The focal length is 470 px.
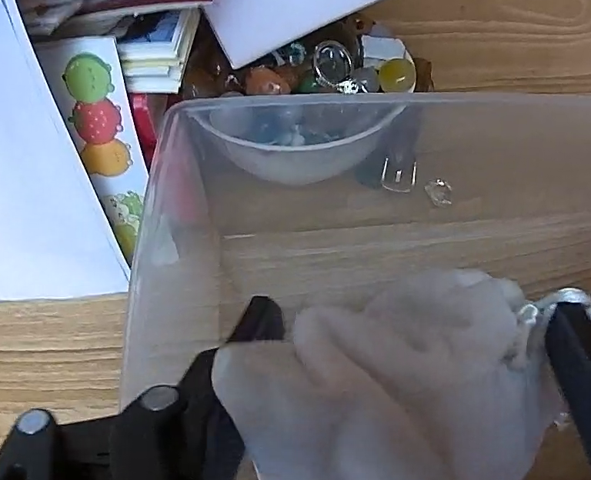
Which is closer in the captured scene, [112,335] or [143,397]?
[143,397]

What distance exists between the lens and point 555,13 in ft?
0.82

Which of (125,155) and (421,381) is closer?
(421,381)

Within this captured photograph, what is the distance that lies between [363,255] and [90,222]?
0.12 m

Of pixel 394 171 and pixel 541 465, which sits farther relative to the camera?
pixel 394 171

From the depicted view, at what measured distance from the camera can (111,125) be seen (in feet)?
0.51

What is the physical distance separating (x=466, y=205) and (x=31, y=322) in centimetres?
21.5

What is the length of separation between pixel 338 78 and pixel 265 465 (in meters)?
0.15

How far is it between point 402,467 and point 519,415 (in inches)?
1.25

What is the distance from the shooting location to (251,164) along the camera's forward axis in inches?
7.48

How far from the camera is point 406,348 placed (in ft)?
0.36

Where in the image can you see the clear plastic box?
[185,178]

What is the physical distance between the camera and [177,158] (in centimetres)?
15.8

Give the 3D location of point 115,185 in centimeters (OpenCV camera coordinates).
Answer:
(-7.0, -1.9, 17.2)

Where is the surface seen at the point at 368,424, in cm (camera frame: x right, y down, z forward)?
(1.4, 4.0, 9.6)

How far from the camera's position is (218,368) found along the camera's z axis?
9.3 centimetres

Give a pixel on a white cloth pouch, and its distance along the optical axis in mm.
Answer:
[408,401], 101 mm

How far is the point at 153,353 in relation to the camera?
0.384ft

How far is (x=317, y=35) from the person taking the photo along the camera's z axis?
192mm
